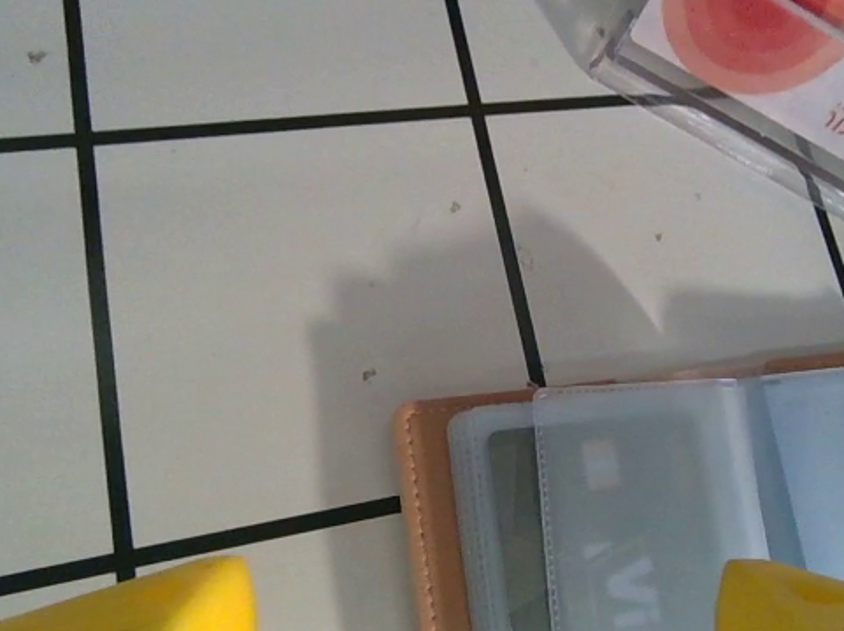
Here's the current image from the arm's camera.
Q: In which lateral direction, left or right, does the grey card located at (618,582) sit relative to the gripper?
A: right
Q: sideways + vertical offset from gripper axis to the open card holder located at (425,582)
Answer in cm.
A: 1.2 cm left, then 4.4 cm down
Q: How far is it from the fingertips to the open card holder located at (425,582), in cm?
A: 6.3 cm
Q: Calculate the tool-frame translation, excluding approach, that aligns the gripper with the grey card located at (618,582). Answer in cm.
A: 3.1 cm right, then 4.7 cm down
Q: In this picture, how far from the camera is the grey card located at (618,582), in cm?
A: 15.7 cm
